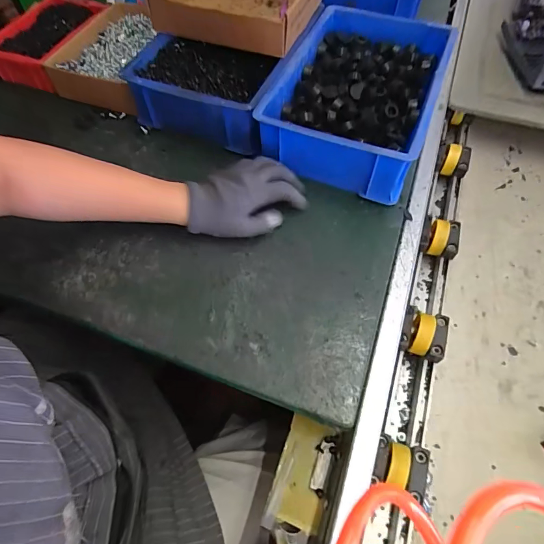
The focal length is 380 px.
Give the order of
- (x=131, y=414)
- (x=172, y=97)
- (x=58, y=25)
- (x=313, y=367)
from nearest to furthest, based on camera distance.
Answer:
(x=313, y=367)
(x=172, y=97)
(x=131, y=414)
(x=58, y=25)

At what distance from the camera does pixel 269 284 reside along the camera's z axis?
430 millimetres

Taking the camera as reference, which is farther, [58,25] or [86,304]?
[58,25]

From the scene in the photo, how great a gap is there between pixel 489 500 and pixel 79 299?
411mm

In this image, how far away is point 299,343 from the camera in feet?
1.297

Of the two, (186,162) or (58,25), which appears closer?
(186,162)

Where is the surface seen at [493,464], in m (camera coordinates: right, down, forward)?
(0.236, 0.205, 0.417)

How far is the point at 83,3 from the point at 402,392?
2.630 feet

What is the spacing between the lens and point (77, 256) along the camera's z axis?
44.4 cm

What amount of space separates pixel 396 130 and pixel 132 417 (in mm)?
534

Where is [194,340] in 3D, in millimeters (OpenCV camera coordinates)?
(-81, 71, 394)

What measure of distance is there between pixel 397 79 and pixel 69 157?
0.425 meters

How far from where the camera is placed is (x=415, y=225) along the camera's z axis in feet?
1.567

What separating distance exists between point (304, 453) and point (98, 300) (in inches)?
10.98

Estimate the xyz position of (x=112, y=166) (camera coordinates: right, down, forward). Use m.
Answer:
(-0.177, -0.118, 0.411)

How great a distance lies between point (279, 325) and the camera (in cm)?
40.5

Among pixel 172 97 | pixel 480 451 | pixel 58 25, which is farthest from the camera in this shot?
pixel 58 25

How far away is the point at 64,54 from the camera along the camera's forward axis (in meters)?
0.585

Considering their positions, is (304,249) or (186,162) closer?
(304,249)

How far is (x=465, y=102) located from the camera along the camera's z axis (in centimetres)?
60.2

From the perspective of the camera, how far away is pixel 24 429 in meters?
0.243

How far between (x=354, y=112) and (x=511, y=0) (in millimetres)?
534

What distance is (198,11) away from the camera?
0.493m
